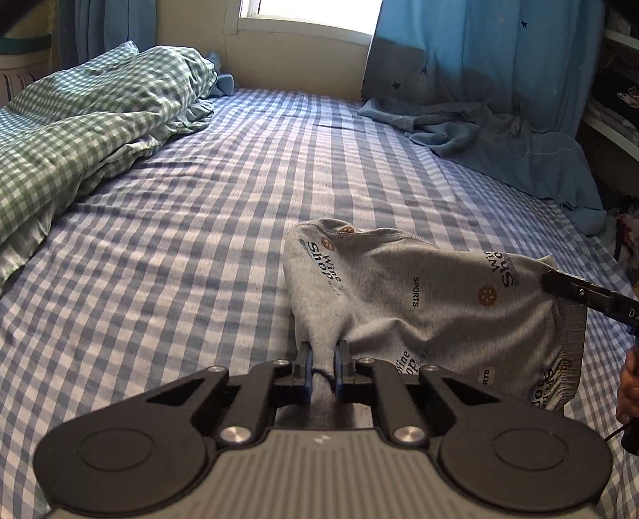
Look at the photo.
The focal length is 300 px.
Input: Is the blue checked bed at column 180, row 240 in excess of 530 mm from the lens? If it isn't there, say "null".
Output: Nope.
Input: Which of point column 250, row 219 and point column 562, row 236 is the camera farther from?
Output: point column 562, row 236
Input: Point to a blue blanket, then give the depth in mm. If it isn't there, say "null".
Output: column 499, row 148, 800 mm
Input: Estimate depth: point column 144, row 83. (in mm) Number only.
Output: 400
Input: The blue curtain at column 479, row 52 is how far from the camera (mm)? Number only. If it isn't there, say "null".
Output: 770
